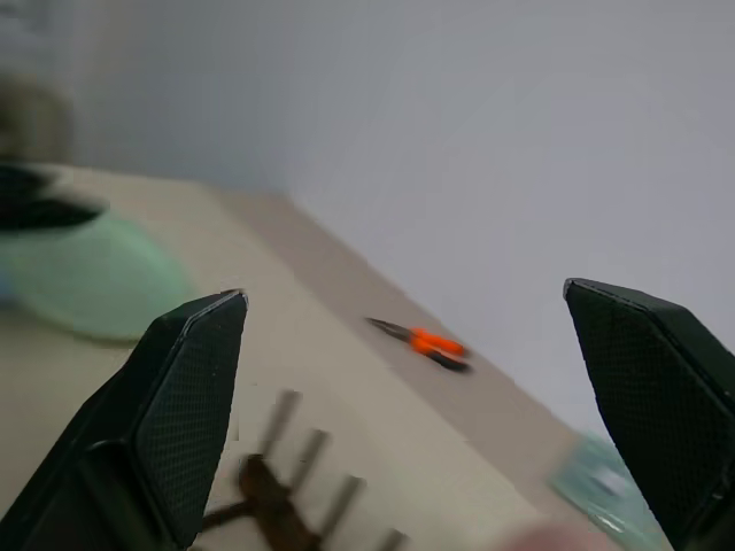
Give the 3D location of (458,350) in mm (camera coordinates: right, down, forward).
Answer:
(143, 112, 669)

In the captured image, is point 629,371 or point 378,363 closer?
point 629,371

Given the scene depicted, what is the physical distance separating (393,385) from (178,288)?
27.7cm

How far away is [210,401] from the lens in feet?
0.26

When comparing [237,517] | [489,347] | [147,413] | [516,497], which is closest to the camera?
[147,413]

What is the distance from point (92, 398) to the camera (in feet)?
0.21

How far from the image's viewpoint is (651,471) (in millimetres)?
73

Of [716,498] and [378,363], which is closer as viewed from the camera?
[716,498]

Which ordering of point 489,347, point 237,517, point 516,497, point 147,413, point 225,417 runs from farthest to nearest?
point 489,347
point 516,497
point 237,517
point 225,417
point 147,413

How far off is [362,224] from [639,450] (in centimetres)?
74.0

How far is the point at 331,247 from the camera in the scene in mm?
844

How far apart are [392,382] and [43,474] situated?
51.4 centimetres

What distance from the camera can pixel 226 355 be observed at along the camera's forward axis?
0.09 metres

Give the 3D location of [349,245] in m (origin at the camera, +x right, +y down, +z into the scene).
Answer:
(-0.022, -0.054, 0.824)

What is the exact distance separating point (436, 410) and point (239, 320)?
47.8 centimetres

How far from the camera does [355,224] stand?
32.04 inches

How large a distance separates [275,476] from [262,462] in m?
0.01

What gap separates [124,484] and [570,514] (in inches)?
20.70

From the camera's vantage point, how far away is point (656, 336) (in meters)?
0.07

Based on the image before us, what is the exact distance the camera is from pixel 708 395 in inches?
2.42

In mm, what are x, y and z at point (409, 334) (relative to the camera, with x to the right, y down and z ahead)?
(69, 87, 660)

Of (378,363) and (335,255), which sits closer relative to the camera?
(378,363)

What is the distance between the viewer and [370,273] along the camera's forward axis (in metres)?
0.80
